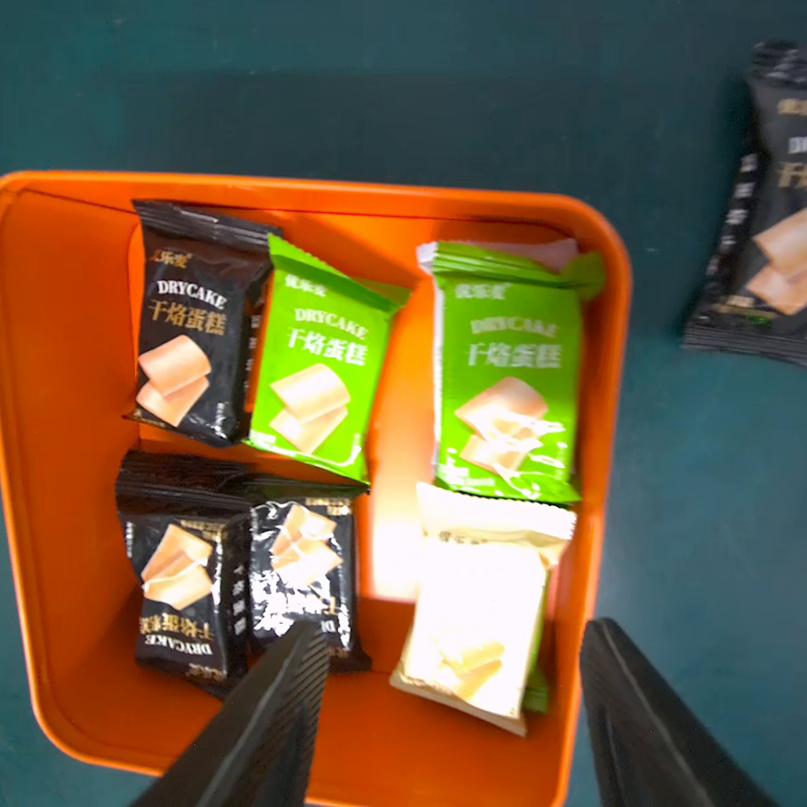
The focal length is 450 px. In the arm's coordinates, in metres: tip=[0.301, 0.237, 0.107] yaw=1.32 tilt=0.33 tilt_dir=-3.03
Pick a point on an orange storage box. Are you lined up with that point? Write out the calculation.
Orange storage box: pixel (403, 752)
Spot straight below the gripper: (472, 521)
Error right in the image ≈ -0.026 m
Error up in the image ≈ -0.089 m
Image right, in the arm's axes = (cos(yaw), sin(yaw)) = (cos(1.32), sin(1.32)) = (0.248, 0.969)
Image up, in the arm's axes = (-sin(yaw), cos(yaw)) = (-0.969, 0.248)
Move = error right × image right + error up × image up = -0.026 × (0.248, 0.969) + (-0.089) × (-0.969, 0.248) = (0.080, -0.047) m
Target = tip + move = (0.301, 0.237) + (0.080, -0.047) = (0.381, 0.190) m
Length of the move = √(0.080² + (-0.047)²) = 0.093 m
Lined up (within 0.02 m)? 0.093 ≥ 0.02, so no
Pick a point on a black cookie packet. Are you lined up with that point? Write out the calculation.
Black cookie packet: pixel (304, 578)
Spot straight below the gripper: (472, 521)
Error right in the image ≈ -0.070 m
Error up in the image ≈ -0.032 m
Image right, in the arm's axes = (cos(yaw), sin(yaw)) = (cos(1.32), sin(1.32)) = (0.248, 0.969)
Image up, in the arm's axes = (-sin(yaw), cos(yaw)) = (-0.969, 0.248)
Move = error right × image right + error up × image up = -0.070 × (0.248, 0.969) + (-0.032) × (-0.969, 0.248) = (0.014, -0.076) m
Target = tip + move = (0.301, 0.237) + (0.014, -0.076) = (0.315, 0.161) m
Length of the move = √(0.014² + (-0.076)²) = 0.077 m
Lined up (within 0.02 m)? 0.077 ≥ 0.02, so no
